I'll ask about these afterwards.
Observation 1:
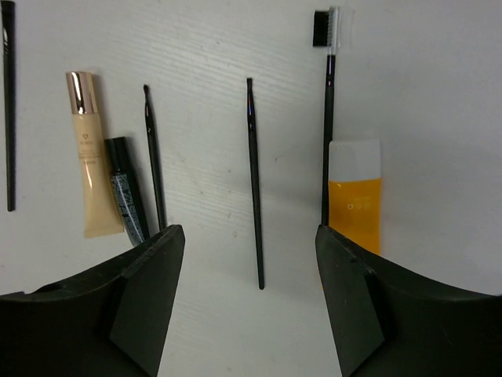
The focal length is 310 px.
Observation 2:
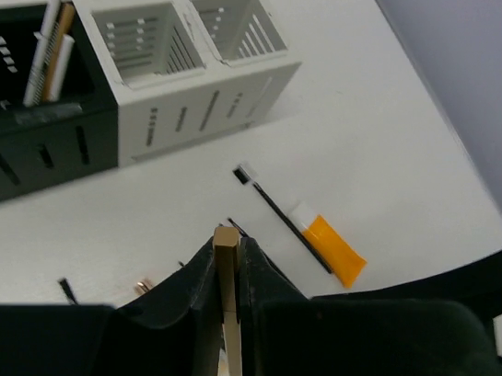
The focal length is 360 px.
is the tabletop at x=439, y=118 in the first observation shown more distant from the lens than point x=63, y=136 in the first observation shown No
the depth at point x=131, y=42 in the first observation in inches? 8.6 inches
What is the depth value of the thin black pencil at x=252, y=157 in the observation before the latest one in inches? 8.9 inches
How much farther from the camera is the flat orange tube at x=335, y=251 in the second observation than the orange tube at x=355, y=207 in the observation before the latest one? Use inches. 8.9 inches
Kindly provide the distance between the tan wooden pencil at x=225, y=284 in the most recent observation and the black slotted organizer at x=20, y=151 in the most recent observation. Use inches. 9.3 inches
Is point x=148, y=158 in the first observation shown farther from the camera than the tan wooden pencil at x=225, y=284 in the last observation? Yes
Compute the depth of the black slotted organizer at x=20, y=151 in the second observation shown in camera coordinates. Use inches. 11.0 inches
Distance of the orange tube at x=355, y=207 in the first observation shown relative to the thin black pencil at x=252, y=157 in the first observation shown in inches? 3.1 inches
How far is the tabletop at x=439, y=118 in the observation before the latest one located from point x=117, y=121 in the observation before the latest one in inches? 9.1 inches
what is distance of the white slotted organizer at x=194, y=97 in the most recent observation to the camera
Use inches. 12.9 inches
